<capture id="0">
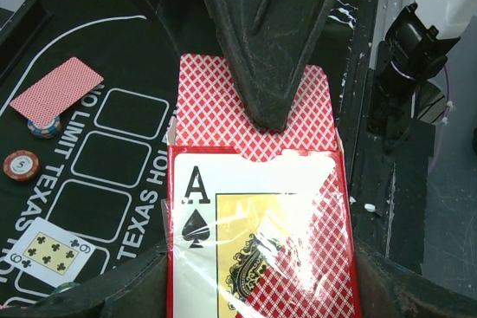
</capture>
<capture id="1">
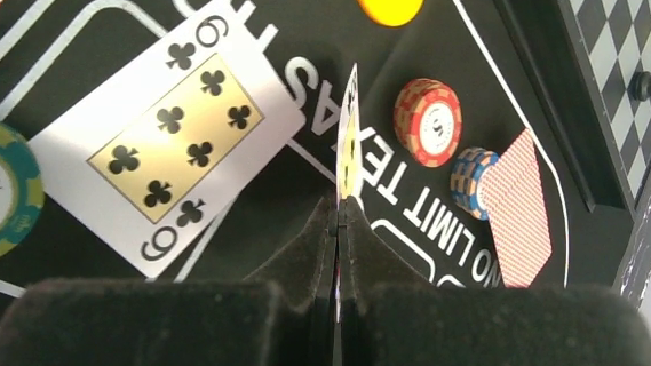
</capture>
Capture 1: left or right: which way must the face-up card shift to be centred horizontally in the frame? right
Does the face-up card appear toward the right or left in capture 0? left
